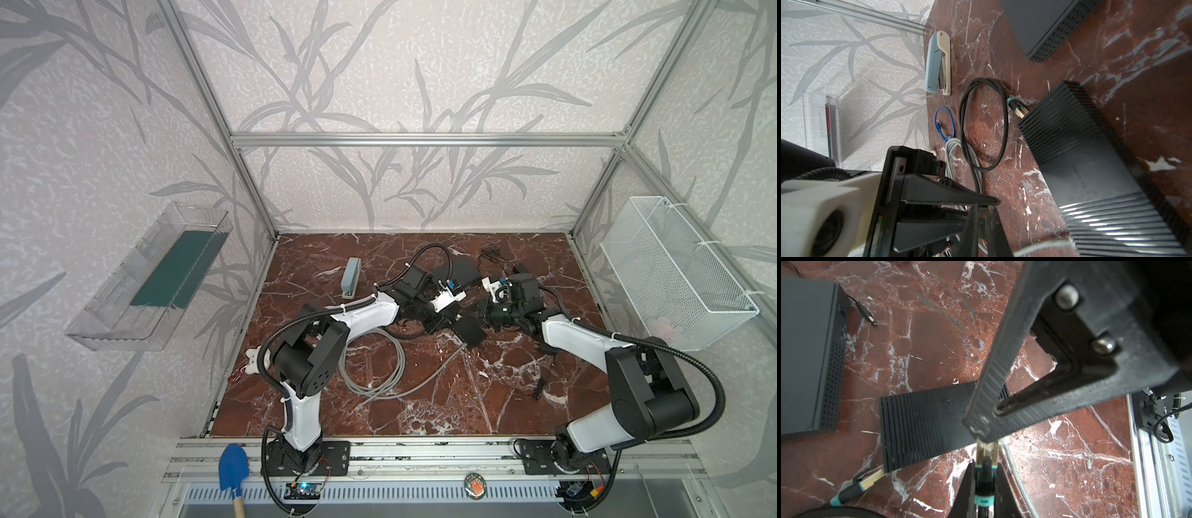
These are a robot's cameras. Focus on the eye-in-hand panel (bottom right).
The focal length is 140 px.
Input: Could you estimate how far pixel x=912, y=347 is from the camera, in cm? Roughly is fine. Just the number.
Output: 20
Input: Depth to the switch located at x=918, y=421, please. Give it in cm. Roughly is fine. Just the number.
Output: 14
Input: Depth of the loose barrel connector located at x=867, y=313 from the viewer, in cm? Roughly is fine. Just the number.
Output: 19
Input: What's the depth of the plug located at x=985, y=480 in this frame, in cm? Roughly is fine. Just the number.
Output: 8
